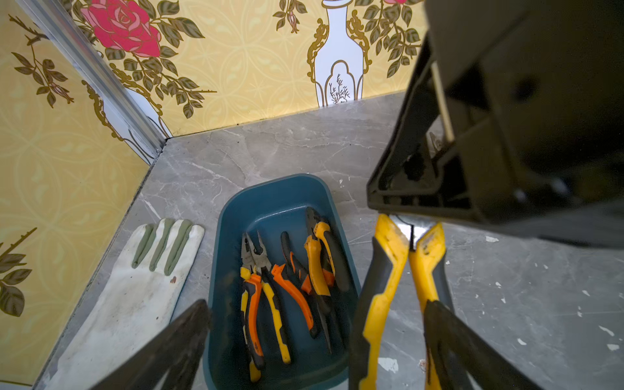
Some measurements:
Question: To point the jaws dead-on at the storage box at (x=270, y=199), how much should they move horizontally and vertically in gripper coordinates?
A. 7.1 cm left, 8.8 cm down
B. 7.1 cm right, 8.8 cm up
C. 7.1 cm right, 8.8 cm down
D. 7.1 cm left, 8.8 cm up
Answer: A.

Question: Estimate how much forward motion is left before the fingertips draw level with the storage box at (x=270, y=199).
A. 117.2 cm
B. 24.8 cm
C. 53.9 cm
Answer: B.

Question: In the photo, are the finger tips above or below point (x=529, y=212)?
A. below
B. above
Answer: A.

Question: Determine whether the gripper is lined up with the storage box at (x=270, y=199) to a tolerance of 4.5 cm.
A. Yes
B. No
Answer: B.

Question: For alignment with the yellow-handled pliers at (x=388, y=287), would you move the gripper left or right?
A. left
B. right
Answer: B.

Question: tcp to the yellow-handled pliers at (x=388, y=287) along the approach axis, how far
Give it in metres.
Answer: 0.006 m

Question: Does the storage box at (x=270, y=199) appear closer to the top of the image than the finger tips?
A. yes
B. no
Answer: A.

